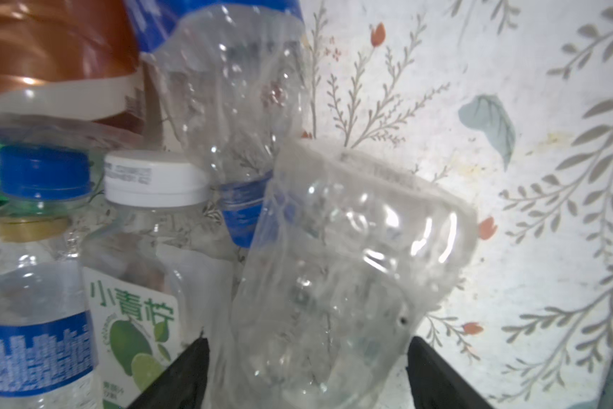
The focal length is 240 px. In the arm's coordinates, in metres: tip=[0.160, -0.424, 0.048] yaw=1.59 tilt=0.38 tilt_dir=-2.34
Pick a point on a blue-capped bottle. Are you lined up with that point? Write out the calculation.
Blue-capped bottle: at (35, 334)
Spot straight below the gripper: (323, 303)
Error right in the image ≈ -0.130 m
Error up in the image ≈ -0.008 m
Image right, in the arm's axes = (cos(yaw), sin(yaw)) = (cos(1.59), sin(1.59)) = (-0.019, 1.000)
Image up, in the arm's axes = (-sin(yaw), cos(yaw)) = (-1.000, -0.019)
Move = error right × image right + error up × image up = -0.130 × (-0.019, 1.000) + (-0.008) × (-1.000, -0.019) = (0.010, -0.130) m
Goal = tip + move = (0.160, -0.424) + (0.010, -0.130) = (0.170, -0.554) m
Length of the move = √(0.010² + (-0.130)²) = 0.130 m
Lined up (within 0.02 m)? 0.130 ≥ 0.02, so no
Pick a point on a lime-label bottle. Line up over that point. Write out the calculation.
Lime-label bottle: at (138, 315)
Spot straight below the gripper: (323, 303)
Error right in the image ≈ -0.073 m
Error up in the image ≈ 0.006 m (measured in the arm's xy plane; from this camera angle, the point appears below the landing spot)
Image right, in the arm's axes = (cos(yaw), sin(yaw)) = (cos(1.59), sin(1.59)) = (-0.019, 1.000)
Image up, in the arm's axes = (-sin(yaw), cos(yaw)) = (-1.000, -0.019)
Move = error right × image right + error up × image up = -0.073 × (-0.019, 1.000) + 0.006 × (-1.000, -0.019) = (-0.005, -0.073) m
Goal = tip + move = (0.160, -0.424) + (-0.005, -0.073) = (0.155, -0.497) m
Length of the move = √((-0.005)² + (-0.073)²) = 0.073 m
Lined up already (within 0.02 m)? 0.073 ≥ 0.02, so no
